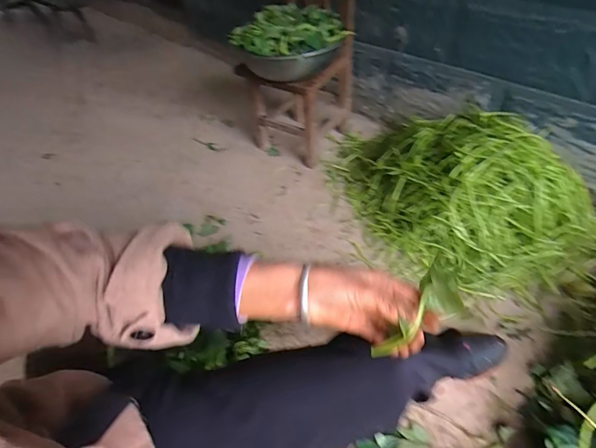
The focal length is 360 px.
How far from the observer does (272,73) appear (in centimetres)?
102.1

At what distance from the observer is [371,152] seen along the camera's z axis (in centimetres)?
124.0

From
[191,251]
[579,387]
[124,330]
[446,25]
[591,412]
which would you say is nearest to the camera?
[124,330]

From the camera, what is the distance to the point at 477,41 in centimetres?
99.1

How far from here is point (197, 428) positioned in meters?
0.37

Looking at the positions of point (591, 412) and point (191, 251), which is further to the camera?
point (591, 412)

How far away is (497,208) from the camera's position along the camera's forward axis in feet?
2.91

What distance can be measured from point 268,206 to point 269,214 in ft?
0.18

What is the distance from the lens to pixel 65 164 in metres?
1.53

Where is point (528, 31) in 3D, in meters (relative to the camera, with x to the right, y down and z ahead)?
(0.577, -0.482, 0.886)

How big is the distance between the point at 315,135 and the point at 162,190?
1.937 ft

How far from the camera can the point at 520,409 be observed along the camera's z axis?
2.305 ft

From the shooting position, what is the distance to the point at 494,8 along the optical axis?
3.021 feet

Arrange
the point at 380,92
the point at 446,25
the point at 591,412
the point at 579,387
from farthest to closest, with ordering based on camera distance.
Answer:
1. the point at 380,92
2. the point at 446,25
3. the point at 579,387
4. the point at 591,412

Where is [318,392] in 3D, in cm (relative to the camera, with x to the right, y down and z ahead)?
(2.2, 17.9, 37.8)

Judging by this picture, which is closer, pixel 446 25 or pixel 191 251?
pixel 191 251

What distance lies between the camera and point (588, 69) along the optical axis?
2.744 ft

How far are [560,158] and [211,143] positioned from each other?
1200 millimetres

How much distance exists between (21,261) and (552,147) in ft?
3.87

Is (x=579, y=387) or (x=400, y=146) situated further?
(x=400, y=146)

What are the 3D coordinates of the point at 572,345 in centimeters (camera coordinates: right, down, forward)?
(59.7, 26.4, 75.7)

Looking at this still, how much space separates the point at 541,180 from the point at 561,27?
356 millimetres
